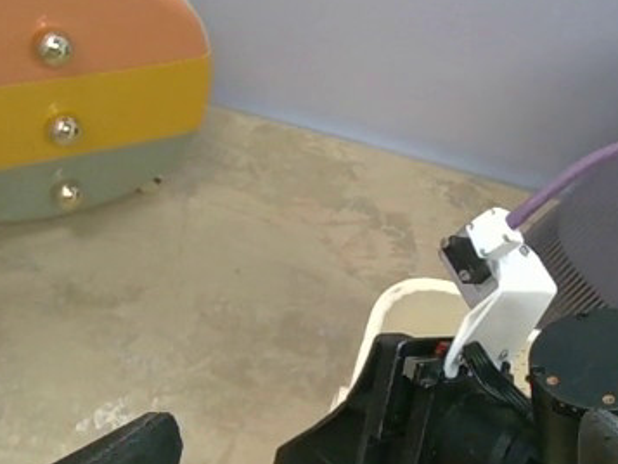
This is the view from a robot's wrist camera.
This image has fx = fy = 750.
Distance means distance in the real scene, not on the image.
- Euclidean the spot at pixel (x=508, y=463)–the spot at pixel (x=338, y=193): 19 in
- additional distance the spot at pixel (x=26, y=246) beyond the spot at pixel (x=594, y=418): 21 in
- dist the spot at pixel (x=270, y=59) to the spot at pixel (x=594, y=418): 26 in
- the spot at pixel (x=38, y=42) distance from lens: 20 in
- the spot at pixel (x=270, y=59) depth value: 30 in
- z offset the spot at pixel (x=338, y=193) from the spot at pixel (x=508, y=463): 18 in
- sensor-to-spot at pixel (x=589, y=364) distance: 10 in
